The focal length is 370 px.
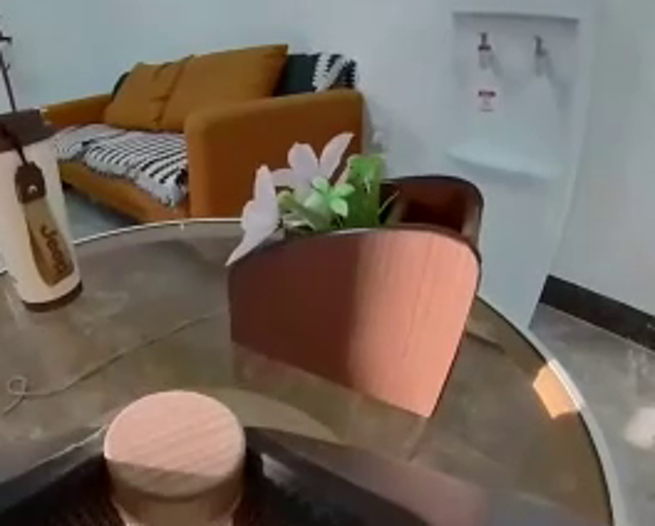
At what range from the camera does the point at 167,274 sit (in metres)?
0.377

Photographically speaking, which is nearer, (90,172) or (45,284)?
(45,284)

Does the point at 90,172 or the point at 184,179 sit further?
the point at 90,172

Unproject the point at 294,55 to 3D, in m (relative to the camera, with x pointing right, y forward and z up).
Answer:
(-0.079, 1.259, 0.739)

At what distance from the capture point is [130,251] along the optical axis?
414 mm

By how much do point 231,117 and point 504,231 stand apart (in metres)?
0.668

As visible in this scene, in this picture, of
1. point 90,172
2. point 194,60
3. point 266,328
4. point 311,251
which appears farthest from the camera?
point 194,60

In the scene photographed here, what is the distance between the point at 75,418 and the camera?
20.7 centimetres

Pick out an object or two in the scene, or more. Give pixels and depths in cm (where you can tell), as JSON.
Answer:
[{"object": "orange sofa", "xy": [199, 120], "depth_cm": 79.0}, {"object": "tall cream tumbler", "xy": [26, 212], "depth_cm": 23.4}, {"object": "water dispenser", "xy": [502, 28]}]

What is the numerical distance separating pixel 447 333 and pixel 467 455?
8.3cm

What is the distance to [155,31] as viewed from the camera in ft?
5.277

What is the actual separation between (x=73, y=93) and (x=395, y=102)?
7.961ft

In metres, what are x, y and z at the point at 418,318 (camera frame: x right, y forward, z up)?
(0.051, 0.220, -0.031)

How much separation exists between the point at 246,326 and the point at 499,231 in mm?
747

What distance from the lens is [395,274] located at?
212mm

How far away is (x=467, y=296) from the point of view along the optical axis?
20.4cm

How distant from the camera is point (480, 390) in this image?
0.911 ft

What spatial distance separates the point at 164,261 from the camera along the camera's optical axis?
39.9 cm
